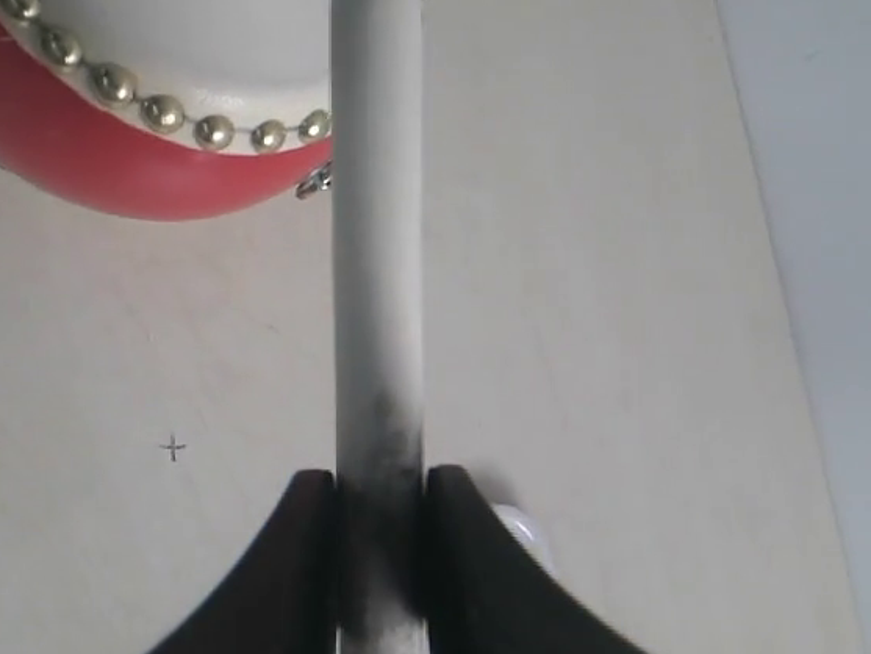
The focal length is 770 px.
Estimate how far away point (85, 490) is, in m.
0.257
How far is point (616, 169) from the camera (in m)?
0.424
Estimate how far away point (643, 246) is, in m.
0.430
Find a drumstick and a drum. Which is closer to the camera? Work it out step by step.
Drumstick: at (376, 0), depth ~ 9.6 cm
Drum: at (160, 93), depth ~ 16.7 cm
Comparison: 9.6 < 16.7
Closer to the camera: drumstick
